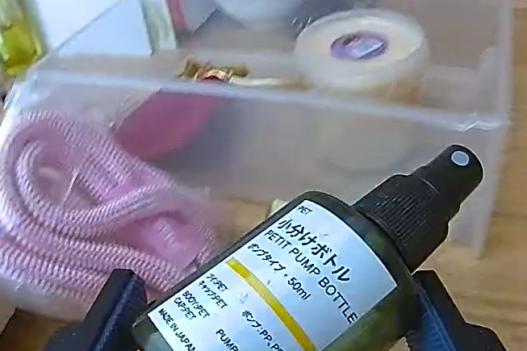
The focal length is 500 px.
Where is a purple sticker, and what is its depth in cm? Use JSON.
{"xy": [357, 44], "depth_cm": 24.5}
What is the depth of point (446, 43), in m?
0.32
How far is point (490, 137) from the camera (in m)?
0.17
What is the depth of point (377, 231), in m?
0.10
